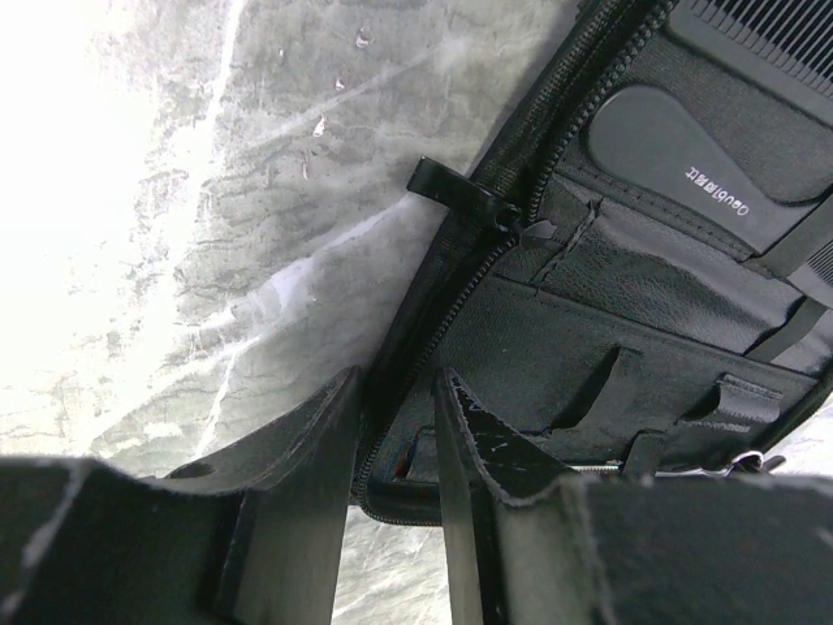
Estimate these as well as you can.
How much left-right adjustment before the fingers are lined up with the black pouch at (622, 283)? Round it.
7 cm right.
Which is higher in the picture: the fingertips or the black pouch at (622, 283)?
The black pouch at (622, 283).
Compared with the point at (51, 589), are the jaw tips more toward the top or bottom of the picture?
Top.
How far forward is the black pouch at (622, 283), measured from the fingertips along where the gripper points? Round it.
Around 3 cm.
